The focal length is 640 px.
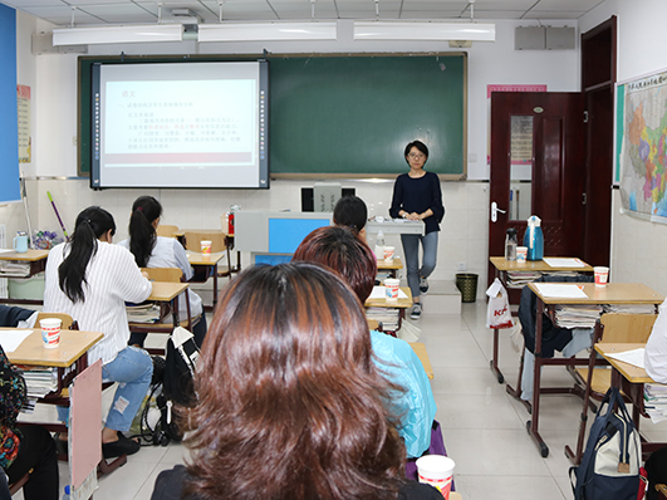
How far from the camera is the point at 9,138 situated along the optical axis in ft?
21.6

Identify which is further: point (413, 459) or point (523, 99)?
point (523, 99)

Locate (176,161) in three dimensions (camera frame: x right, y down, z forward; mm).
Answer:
(-1716, -968, 6965)

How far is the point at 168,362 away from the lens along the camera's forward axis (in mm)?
3007

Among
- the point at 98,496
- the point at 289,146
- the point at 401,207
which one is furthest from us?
the point at 289,146

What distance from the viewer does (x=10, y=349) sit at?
7.92ft

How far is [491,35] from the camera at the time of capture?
5.63 m

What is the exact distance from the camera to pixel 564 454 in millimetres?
3189

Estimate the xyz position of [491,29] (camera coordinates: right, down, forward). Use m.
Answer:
(1.39, -1.94, 5.60)

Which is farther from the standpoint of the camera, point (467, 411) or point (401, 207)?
point (401, 207)

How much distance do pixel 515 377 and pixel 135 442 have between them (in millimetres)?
2525

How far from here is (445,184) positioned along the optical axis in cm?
681

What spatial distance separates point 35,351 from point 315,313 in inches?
77.8

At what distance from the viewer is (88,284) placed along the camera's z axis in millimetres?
2971

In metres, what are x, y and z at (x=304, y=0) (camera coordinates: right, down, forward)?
(-0.28, -2.41, 6.15)

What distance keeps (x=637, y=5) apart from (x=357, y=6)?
8.51ft

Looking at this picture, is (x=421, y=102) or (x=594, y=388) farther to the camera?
(x=421, y=102)

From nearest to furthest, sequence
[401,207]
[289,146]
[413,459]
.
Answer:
[413,459]
[401,207]
[289,146]

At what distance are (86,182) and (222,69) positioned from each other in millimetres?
2055

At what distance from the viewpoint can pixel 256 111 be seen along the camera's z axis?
6.78 m

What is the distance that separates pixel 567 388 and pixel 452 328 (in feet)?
6.11

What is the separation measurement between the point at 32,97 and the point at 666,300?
22.8ft

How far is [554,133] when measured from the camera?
21.3ft
